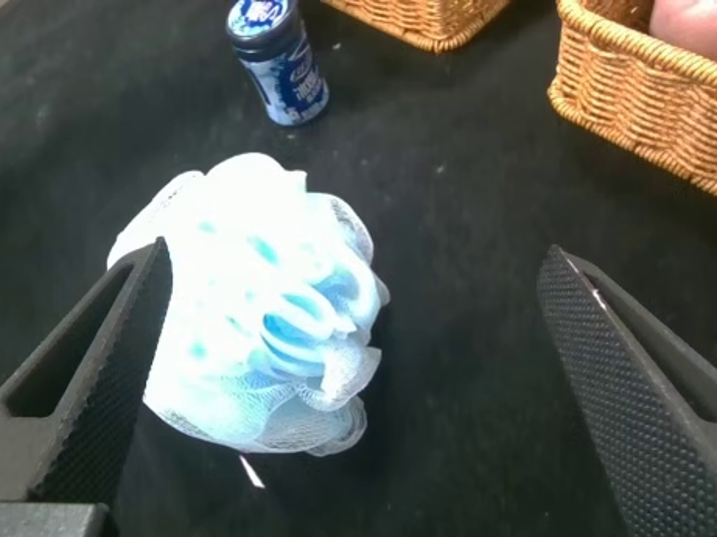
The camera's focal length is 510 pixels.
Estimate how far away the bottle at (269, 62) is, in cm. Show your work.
Real size ≈ 4.3 cm
Opposite edges: (248, 70), (309, 48)
Size in the image = sqrt((309 - 248)^2 + (70 - 48)^2) = 65 px
Distance from the camera = focal length * real size / size in the image = 510 * 4.3 / 65 = 33.7 cm
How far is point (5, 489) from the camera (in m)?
0.069
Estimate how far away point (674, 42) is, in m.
0.276
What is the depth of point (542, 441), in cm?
23.2
